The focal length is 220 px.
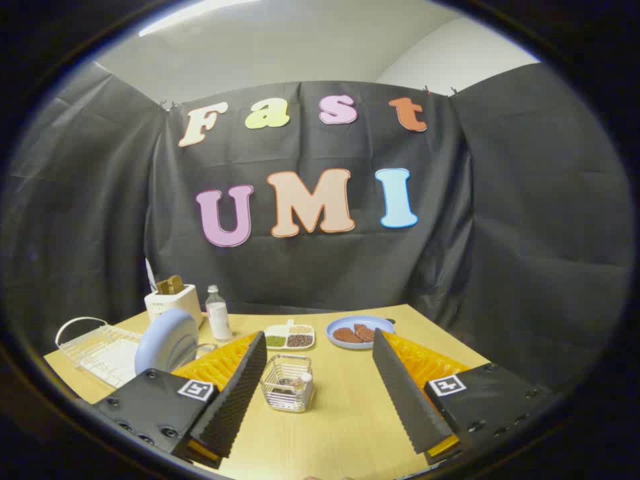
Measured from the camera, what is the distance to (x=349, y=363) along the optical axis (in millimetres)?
453

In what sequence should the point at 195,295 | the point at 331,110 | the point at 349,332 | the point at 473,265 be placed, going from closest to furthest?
the point at 349,332 < the point at 195,295 < the point at 473,265 < the point at 331,110

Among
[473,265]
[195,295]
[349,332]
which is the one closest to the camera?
[349,332]

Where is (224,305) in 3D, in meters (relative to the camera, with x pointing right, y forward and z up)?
(-0.287, 0.582, -0.222)

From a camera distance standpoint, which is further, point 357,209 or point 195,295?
point 357,209

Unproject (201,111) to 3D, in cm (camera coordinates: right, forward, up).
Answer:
(-76.3, 101.3, 96.0)

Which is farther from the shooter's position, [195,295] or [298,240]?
[298,240]

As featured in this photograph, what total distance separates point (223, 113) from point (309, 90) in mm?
535

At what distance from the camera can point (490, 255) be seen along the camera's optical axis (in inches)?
30.27

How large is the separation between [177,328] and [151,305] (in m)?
0.37

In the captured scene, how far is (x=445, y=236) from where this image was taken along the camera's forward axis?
2.966 feet

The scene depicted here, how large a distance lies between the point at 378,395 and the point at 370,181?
93.9cm

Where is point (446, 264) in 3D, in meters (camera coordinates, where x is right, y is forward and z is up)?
(0.591, 0.897, -0.125)

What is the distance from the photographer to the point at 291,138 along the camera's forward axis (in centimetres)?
99.1

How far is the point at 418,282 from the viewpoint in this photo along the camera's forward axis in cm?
91.8

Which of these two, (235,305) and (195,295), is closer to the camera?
(195,295)

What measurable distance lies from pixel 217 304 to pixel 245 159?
81.3 centimetres

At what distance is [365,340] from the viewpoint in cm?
54.6

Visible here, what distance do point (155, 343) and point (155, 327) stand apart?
1.26 inches

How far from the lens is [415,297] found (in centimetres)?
91.9

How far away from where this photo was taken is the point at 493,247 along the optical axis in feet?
2.48

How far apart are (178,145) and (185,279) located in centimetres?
90.7

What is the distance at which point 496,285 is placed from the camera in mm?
714
